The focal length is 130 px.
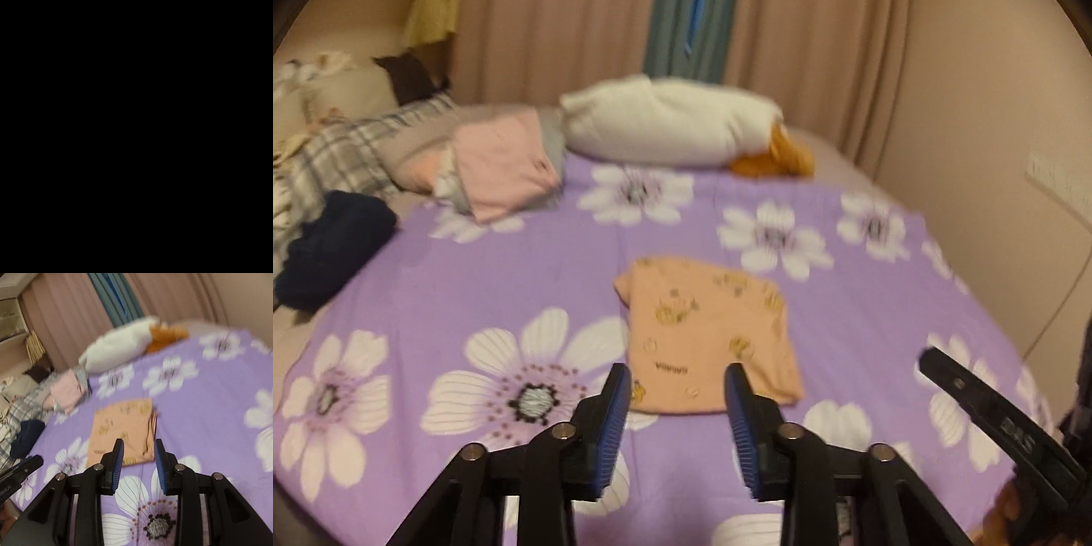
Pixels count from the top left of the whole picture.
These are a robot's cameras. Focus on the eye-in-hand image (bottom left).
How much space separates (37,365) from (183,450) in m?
1.882

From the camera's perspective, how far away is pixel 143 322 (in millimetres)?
548

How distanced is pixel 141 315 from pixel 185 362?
0.957 meters

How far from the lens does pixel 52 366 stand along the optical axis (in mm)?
1411

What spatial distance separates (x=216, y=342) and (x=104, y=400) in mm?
584

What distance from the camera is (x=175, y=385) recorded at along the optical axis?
395 mm

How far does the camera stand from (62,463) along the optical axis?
0.330m

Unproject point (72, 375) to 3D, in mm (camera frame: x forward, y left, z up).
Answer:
(681, 378, 200)

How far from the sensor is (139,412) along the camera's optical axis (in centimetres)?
30.1

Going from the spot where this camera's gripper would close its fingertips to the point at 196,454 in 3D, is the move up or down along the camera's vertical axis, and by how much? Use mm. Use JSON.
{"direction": "down", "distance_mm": 39}

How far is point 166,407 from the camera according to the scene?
33.1cm

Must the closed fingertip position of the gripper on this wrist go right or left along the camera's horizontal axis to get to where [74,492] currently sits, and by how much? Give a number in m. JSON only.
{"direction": "left", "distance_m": 0.042}

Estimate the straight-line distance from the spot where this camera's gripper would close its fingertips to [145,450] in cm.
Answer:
11.0

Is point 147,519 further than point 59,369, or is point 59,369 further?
point 59,369

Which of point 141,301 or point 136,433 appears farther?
point 141,301

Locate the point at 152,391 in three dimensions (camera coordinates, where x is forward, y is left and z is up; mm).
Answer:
(425, -53, 60)

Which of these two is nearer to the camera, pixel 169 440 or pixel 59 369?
pixel 169 440

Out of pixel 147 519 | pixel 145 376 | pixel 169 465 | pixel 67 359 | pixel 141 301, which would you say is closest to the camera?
pixel 169 465

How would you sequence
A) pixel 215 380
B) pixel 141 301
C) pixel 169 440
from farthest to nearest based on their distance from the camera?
1. pixel 141 301
2. pixel 215 380
3. pixel 169 440

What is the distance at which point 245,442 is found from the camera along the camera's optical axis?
16.0 centimetres

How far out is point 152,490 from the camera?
17.4 cm

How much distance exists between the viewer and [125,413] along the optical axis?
321mm

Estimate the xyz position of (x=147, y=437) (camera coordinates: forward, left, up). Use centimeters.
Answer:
(25.3, -2.1, -5.5)

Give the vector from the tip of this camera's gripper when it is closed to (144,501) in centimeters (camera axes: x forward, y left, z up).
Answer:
(3.5, -0.8, -10.6)

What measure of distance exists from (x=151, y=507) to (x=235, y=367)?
451 mm

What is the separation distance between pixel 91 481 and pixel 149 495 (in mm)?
148

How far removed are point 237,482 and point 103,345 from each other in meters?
0.723
